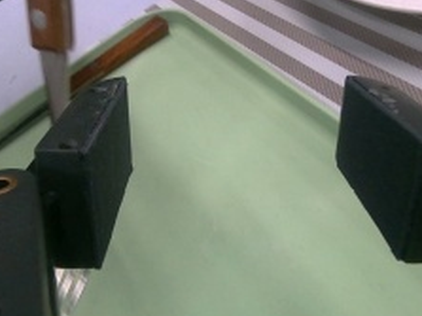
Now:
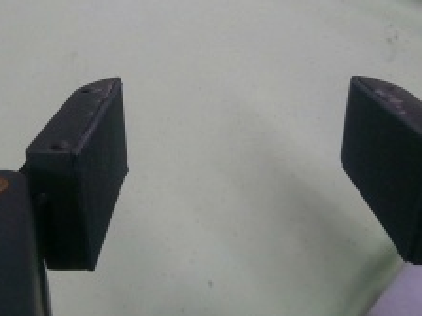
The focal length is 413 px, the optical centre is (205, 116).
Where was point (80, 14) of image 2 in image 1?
[196, 257]
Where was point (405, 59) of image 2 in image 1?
out of view
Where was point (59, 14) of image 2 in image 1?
[171, 248]
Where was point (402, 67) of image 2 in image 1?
out of view
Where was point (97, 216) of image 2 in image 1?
on the gripper
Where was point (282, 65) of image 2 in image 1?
out of view
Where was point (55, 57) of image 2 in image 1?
out of view
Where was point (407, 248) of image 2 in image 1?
on the gripper
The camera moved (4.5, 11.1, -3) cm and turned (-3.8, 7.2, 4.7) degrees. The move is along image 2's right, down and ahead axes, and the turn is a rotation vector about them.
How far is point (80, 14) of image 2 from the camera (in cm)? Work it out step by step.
Same point in image 1: (196, 257)
Lens distortion: small
Without the rotation = (196, 257) rotated by (3.8, -7.2, -4.7) degrees = (155, 231)
Disparity in y = 231 − 14 = 217 px
Pixels from centre = 231 − 116 = 115 px
Depth = (focal length × move down − pixels from centre × move ahead) ÷ disparity = (413 × 11.1 − 115 × (-3)) ÷ 217 = (4584.3 − (-345)) ÷ 217 = 4929.3 ÷ 217 = 22.7 cm
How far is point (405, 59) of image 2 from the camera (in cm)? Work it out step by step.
Same point in image 1: out of view, so can't triangulate
Depth ≈ 15.7 cm
